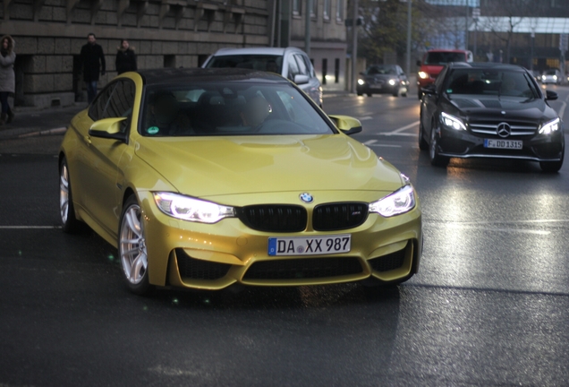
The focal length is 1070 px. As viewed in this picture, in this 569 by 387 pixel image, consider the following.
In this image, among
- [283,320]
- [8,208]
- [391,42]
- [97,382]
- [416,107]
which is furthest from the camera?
[391,42]

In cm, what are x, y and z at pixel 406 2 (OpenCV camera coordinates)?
(892, -1396, 7812)

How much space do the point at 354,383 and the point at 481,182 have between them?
8.83m

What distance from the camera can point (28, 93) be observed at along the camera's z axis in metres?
25.7

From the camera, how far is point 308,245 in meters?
5.86

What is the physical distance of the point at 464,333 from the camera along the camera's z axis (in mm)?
5590

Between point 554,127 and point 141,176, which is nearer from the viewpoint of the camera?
point 141,176

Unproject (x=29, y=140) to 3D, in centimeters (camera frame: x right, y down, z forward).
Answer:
(-442, -92, 1850)

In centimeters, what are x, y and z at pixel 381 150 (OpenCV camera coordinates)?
(155, -68, 1711)

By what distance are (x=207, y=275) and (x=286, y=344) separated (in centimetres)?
83

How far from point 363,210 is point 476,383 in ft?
5.24

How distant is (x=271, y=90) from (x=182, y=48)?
28418 millimetres

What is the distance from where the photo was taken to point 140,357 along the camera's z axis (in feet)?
16.4

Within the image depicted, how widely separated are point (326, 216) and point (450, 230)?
11.3 ft

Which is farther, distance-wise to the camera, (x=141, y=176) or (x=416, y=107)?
(x=416, y=107)

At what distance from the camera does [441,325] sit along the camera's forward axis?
5746 mm

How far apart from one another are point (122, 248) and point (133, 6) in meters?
26.2

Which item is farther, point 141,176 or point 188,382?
point 141,176

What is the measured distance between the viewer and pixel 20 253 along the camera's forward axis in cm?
767

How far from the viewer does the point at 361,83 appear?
5225 centimetres

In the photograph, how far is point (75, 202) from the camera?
8117mm

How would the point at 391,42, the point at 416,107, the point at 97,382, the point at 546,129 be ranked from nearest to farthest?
the point at 97,382 < the point at 546,129 < the point at 416,107 < the point at 391,42

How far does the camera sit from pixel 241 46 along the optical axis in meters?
42.6
